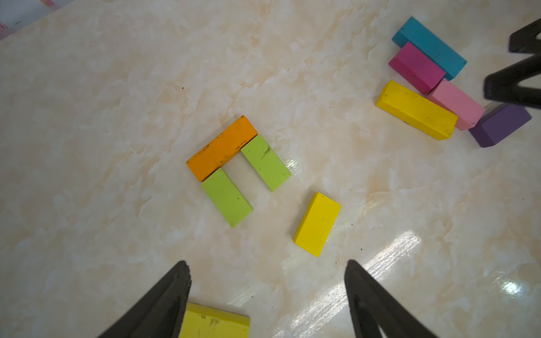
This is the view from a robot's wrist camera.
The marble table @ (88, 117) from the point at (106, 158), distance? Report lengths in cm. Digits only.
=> 6
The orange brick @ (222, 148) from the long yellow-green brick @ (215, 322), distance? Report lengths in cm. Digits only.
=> 17
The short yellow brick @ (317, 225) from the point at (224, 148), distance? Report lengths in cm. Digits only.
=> 13
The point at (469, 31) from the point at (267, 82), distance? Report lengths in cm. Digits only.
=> 29
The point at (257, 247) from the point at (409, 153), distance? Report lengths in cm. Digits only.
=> 22
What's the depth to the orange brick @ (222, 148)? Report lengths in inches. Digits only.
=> 9
